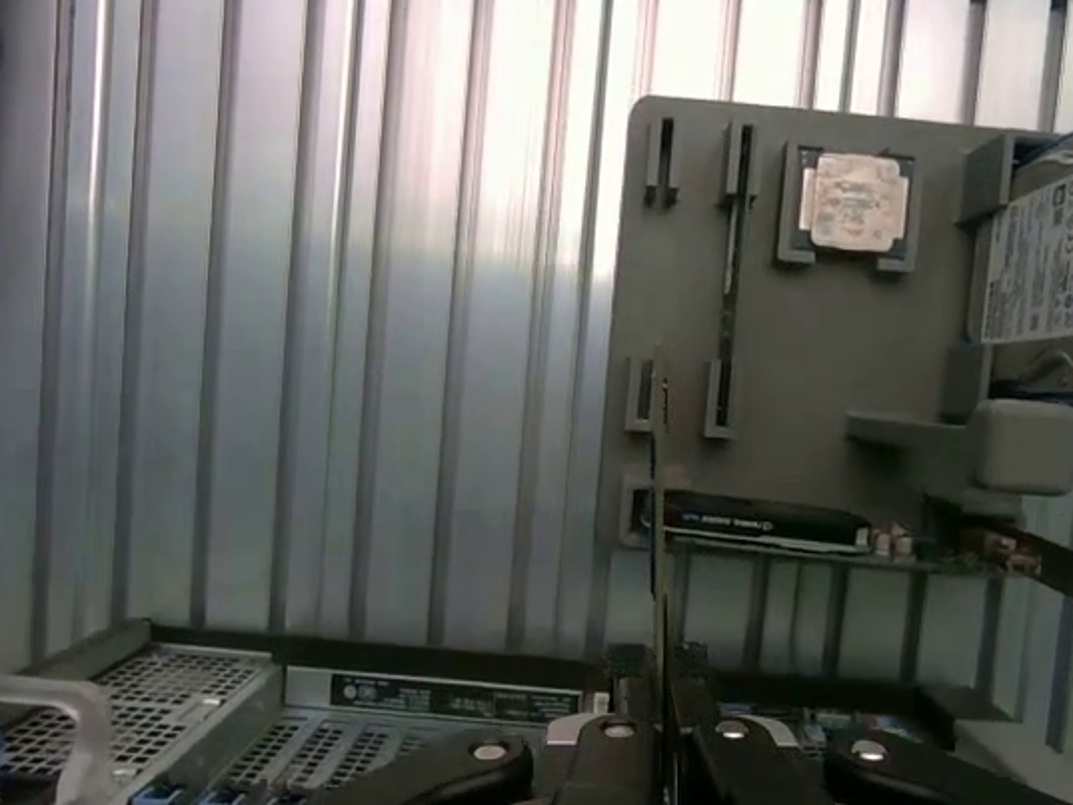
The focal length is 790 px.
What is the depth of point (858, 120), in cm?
37.2
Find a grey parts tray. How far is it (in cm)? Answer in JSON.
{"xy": [836, 330], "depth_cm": 37.5}
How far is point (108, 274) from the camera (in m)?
0.38
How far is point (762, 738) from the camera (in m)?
0.11
